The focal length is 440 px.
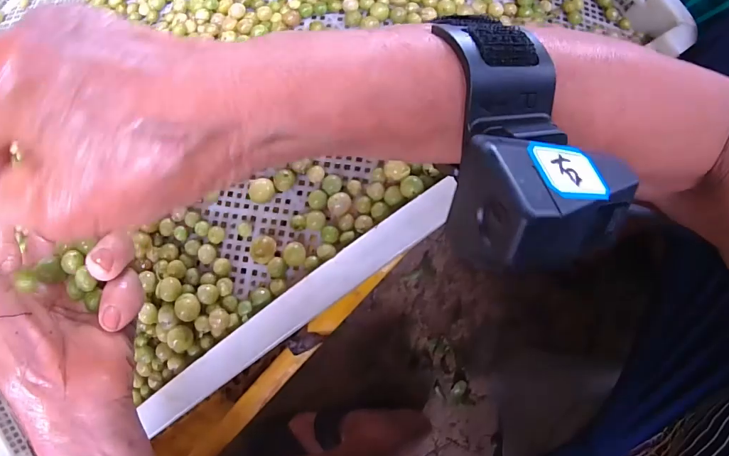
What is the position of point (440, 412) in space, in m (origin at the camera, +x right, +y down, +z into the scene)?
(0.113, 0.278, 0.613)

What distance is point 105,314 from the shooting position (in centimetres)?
17.6

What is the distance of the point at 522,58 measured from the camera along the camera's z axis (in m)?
0.129

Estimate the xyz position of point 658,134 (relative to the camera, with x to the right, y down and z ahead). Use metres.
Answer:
(0.118, -0.041, 0.146)

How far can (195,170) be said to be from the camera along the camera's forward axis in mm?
118

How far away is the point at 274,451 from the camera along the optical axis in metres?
0.594

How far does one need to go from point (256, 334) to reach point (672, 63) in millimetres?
288

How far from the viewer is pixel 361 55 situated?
12.0 centimetres

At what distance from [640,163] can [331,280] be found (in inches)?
7.97

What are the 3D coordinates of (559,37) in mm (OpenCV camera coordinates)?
(74, -76, 147)

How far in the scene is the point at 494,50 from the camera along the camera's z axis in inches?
4.96

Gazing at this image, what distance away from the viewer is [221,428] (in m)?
0.325

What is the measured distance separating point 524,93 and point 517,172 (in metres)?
0.043

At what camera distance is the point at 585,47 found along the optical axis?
0.468 feet

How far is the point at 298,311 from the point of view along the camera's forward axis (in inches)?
11.28
